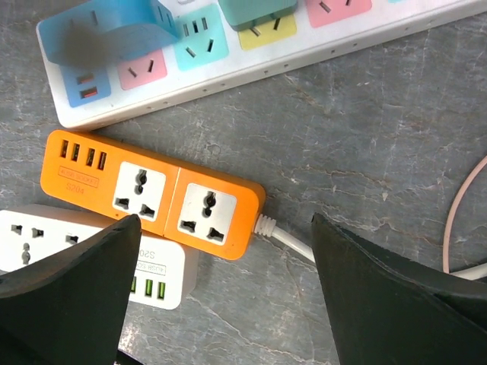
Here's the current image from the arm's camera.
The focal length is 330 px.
If this photo were flipped top to bottom, would the orange power strip located at (151, 190) appear to the right or left of the white USB strip located at (49, 242)?
A: left
B: right
B
From the camera's view, would pushing the white USB strip located at (49, 242) on its right side make it slide toward the orange power strip located at (151, 190)?
A: yes
B: no
B
